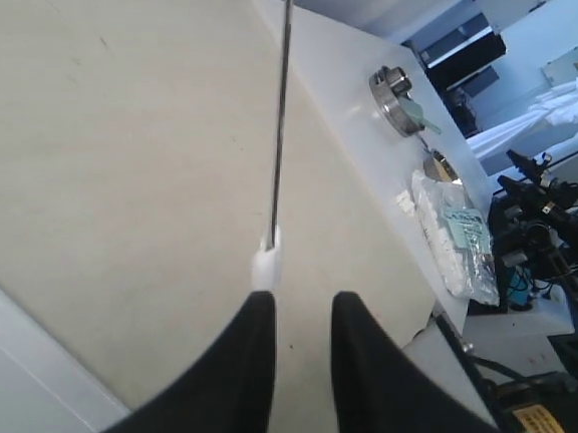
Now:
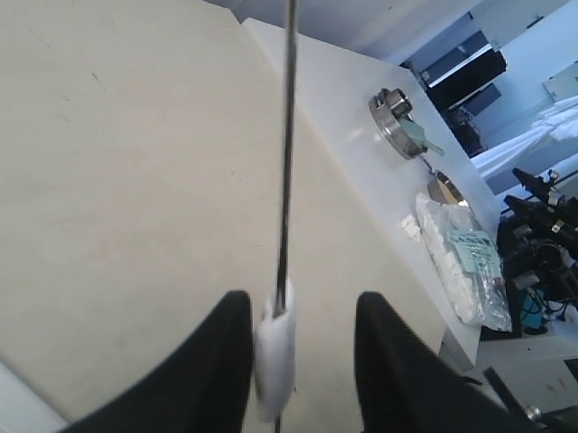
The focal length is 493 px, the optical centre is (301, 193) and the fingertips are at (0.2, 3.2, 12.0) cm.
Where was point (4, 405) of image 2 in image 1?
[24, 347]
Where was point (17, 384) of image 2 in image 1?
[37, 328]
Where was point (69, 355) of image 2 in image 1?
[84, 305]
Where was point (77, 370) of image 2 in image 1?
[92, 319]
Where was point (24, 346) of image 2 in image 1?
[42, 294]
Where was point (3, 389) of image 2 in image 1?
[23, 332]
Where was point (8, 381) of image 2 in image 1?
[28, 325]
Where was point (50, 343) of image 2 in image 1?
[66, 293]
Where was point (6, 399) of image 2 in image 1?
[24, 340]
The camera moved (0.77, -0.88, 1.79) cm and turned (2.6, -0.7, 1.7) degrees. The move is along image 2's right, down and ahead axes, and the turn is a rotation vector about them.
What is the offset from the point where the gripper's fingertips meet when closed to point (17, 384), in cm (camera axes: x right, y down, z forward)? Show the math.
Match in image 1: (37, 328)
Lens distortion: small
Corrected for the turn = (37, 328) rotated by (-2.6, 0.7, -1.7) degrees = (46, 359)
Parallax in x = 46 − 17 = 29 px
Pixels from centre = 46 − 301 = -255 px
Depth = (focal length × move right − pixels from centre × move ahead) ÷ parallax = (493 × 0.77 − (-255) × 1.79) ÷ 29 = (379.61 − (-456.45)) ÷ 29 = 836.06 ÷ 29 = 28.8 cm
Right of the camera ≈ -16.4 cm
Down from the camera ≈ 11.0 cm
From the fingertips = (right, down, depth) − fingertips = (-16.4, 11.0, 28.8) − (0.2, 3.2, 12.0) = (-16.6, 7.8, 16.8) cm
Between the fingers? no
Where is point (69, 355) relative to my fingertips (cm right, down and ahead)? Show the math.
Match in image 1: (84, 305)
Lens distortion: small
Corrected for the turn = (84, 305) rotated by (-2.6, 0.7, -1.7) degrees = (92, 335)
Parallax in x = 92 − 69 = 23 px
Pixels from centre = 92 − 301 = -209 px
Depth = (focal length × move right − pixels from centre × move ahead) ÷ parallax = (493 × 0.77 − (-209) × 1.79) ÷ 23 = (379.61 − (-374.11)) ÷ 23 = 753.72 ÷ 23 = 32.8 cm
Right of the camera ≈ -15.2 cm
Down from the camera ≈ 10.6 cm
From the fingertips = (right, down, depth) − fingertips = (-15.2, 10.6, 32.8) − (0.2, 3.2, 12.0) = (-15.4, 7.4, 20.8) cm
Between the fingers? no
